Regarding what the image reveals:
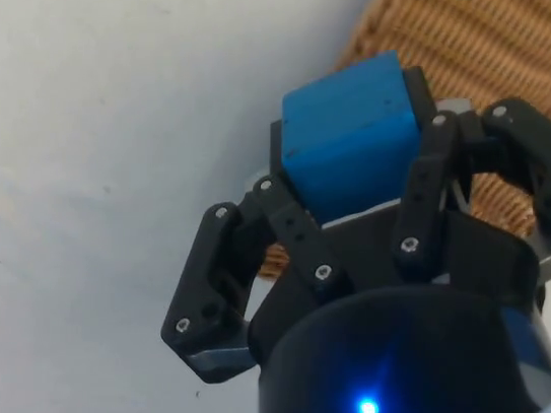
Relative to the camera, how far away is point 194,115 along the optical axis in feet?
1.303

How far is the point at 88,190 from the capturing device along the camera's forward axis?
0.432 meters

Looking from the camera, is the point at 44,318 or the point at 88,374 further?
the point at 88,374

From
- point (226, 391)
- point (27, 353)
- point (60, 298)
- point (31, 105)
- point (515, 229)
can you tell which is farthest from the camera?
point (226, 391)

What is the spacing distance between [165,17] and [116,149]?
0.099m

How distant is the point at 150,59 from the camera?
1.220ft

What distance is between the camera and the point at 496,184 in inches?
16.54

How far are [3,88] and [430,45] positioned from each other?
25.7 centimetres

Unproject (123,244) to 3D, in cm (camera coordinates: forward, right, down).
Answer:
(46.5, -11.4, 2.8)

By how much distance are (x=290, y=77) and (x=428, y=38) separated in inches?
3.33

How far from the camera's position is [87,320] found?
51.6cm

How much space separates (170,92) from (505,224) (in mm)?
239

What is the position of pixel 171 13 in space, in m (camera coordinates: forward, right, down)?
(0.355, -0.059, -0.110)

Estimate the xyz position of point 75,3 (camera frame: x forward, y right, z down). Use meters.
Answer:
(0.349, -0.112, -0.114)

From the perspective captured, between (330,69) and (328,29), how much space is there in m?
0.026

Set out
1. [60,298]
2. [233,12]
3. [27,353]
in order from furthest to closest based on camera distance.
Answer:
1. [27,353]
2. [60,298]
3. [233,12]

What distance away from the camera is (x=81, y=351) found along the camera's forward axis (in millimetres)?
542

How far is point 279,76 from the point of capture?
1.255 feet

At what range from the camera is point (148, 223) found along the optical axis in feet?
1.487

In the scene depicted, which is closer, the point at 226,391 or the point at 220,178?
the point at 220,178

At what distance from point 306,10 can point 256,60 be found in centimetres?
4.3

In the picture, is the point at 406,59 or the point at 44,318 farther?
the point at 44,318

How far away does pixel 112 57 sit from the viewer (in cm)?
37.1
